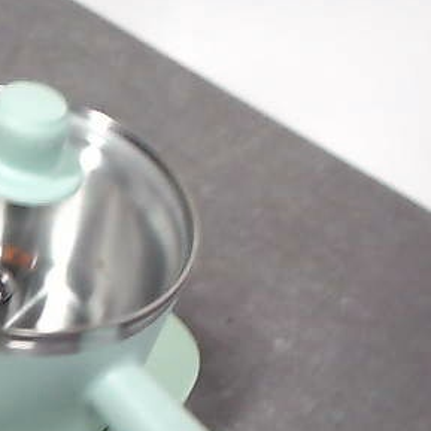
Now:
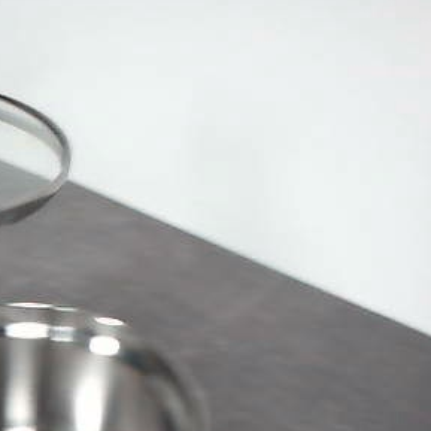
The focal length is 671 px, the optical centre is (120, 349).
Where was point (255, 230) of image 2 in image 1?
[257, 71]
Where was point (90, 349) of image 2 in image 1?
[76, 161]
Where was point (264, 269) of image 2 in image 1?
[260, 116]
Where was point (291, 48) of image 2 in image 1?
out of view
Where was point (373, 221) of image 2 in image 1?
[384, 73]
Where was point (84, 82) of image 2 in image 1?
out of view
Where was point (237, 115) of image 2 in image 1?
out of view
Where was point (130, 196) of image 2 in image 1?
[125, 17]
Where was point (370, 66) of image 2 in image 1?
out of view
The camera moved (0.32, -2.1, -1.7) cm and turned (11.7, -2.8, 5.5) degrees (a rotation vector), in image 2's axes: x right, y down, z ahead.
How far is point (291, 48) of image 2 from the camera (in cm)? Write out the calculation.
Same point in image 1: out of view, so can't triangulate
Depth by eye ≈ 64.3 cm
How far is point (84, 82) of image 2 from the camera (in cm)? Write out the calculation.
Same point in image 1: out of view, so can't triangulate
Depth by eye ≈ 79.6 cm
